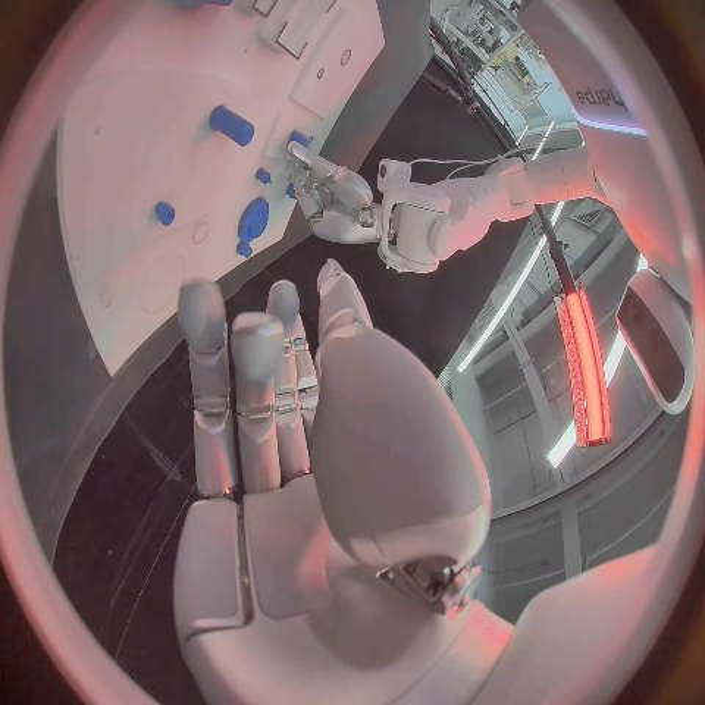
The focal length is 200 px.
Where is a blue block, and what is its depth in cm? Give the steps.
Pixel: (256, 216)
Opposite edges: (238, 252), (264, 199)
Apparent span = √((264 − 238)² + (252 − 199)²) = 59 px
Real span ≈ 7.6 cm
Distance = focal length × real span / apparent span = 200 × 7.6 / 59 = 25.8 cm
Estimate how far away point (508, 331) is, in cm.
201.9
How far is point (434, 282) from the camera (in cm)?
106.9
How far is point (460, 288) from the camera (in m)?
1.078
